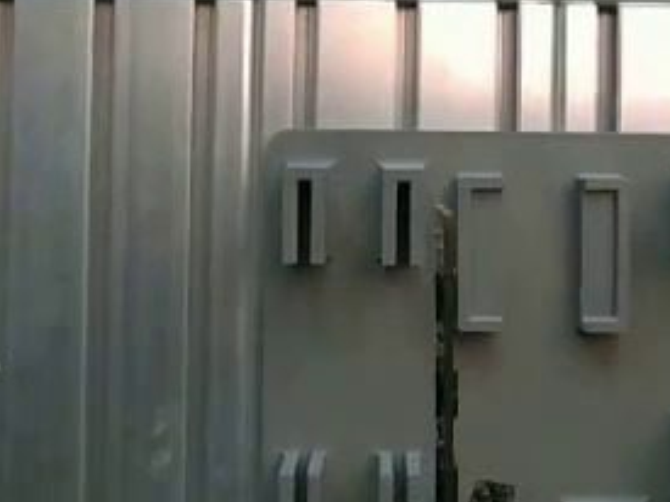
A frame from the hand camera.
Question: What's the camera's distance to the spot at pixel x=473, y=232? Use a full sentence.
Answer: From where the picture was taken, the spot at pixel x=473, y=232 is about 14.2 inches away.

Question: Not the pixel distance, the real one: how far is the spot at pixel x=261, y=486 from the grey holder plate near x=532, y=378? Use a full sentence.
Answer: The grey holder plate near x=532, y=378 lies at a distance from the spot at pixel x=261, y=486 of about 4.4 inches.

Question: From where this photo was taken, how far away is the grey holder plate near x=532, y=378? Use a full sentence.
Answer: Looking through the camera, the grey holder plate near x=532, y=378 is about 14.7 inches away.

Question: What distance is the spot at pixel x=261, y=308 from the camera at? Use a full sentence.
Answer: Looking through the camera, the spot at pixel x=261, y=308 is about 15.0 inches away.

Question: Straight-line distance, the spot at pixel x=261, y=308 to the spot at pixel x=337, y=37? Use a full sentence.
Answer: From the spot at pixel x=261, y=308 to the spot at pixel x=337, y=37 it is 4.3 inches.

Question: Depth estimate for the spot at pixel x=337, y=37, please. Use a full sentence.
Answer: The spot at pixel x=337, y=37 is at a depth of 14.6 inches.

Question: Give an estimate of the distance between the spot at pixel x=473, y=232 and the spot at pixel x=67, y=135. Use a full sentence.
Answer: The actual distance between the spot at pixel x=473, y=232 and the spot at pixel x=67, y=135 is close to 6.3 inches.

Question: How much is the distance from the spot at pixel x=3, y=488 to the spot at pixel x=105, y=49? Use a full sentence.
Answer: The distance of the spot at pixel x=3, y=488 from the spot at pixel x=105, y=49 is about 6.9 inches.

